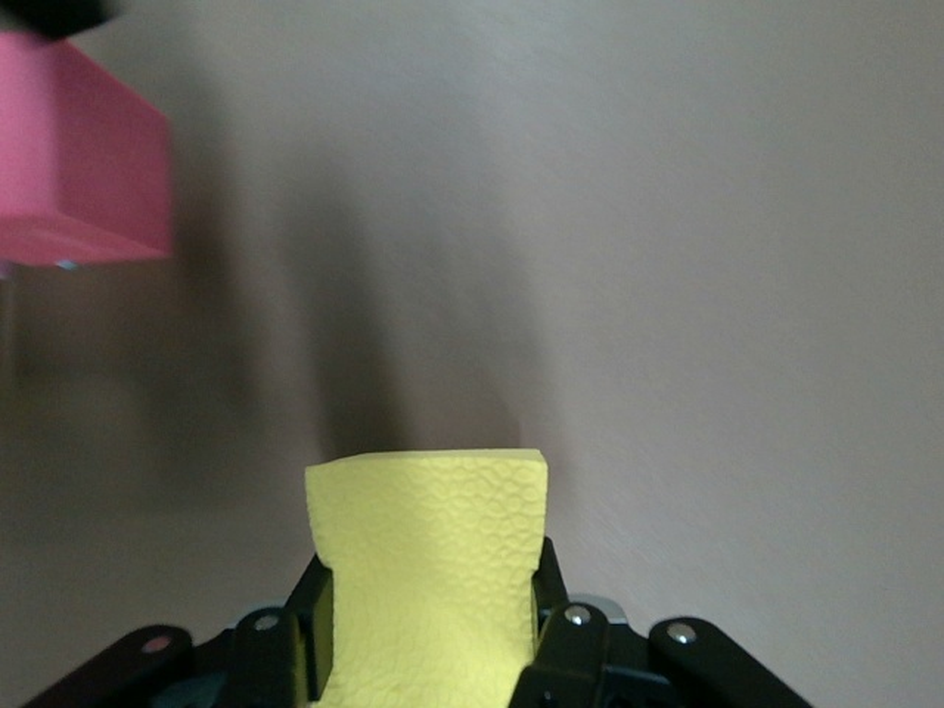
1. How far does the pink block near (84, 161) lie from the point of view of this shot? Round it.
19 centimetres
